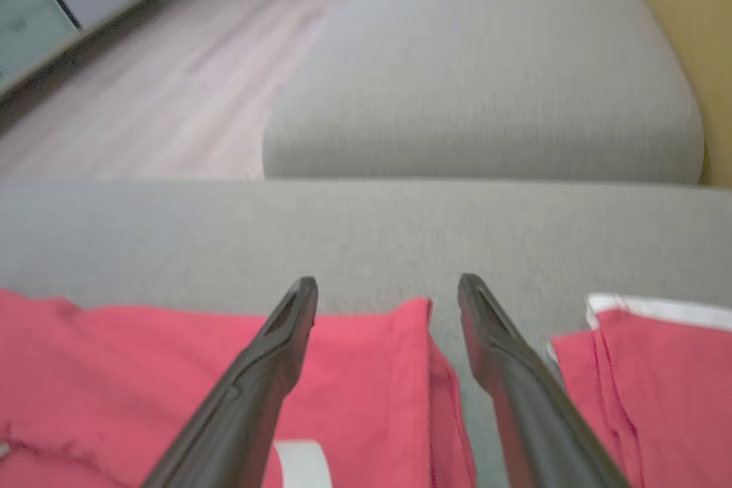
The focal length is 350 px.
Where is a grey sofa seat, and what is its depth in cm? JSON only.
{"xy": [497, 74], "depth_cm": 41.9}
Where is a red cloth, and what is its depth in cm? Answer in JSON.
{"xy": [96, 377], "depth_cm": 20.5}
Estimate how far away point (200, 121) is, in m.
1.23
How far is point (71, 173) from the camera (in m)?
1.19
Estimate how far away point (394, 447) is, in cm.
15.2
